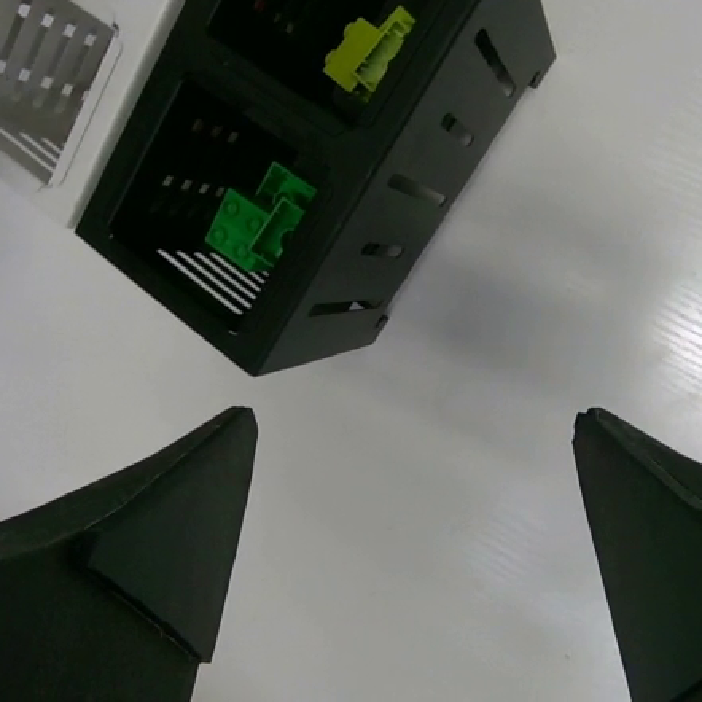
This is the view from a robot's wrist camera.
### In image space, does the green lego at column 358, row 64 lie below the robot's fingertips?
no

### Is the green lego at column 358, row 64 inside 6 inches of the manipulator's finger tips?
no

